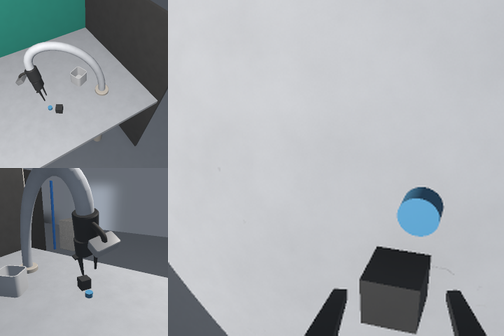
Question: please estimate depth for the cap at pixel 421,211
No need to be exact. Tell me briefly.
Answer: The depth of the cap at pixel 421,211 is 0.23 metres.

Question: Which has the lower depth value, the block at pixel 393,290 or point 343,224? Use a full sentence.
Answer: In the comparison between the block at pixel 393,290 and point 343,224, the closer to the camera is the block at pixel 393,290.

Question: So how far away from us is point 301,148 in this picture? No need to be exact. Tell me briefly.
Answer: Point 301,148 appears at a camera distance of 0.27 metres.

Question: If I'm looking through this camera, how far away is point 288,329? No need to be exact. Tell me briefly.
Answer: From the lens, point 288,329 is about 0.35 metres away.

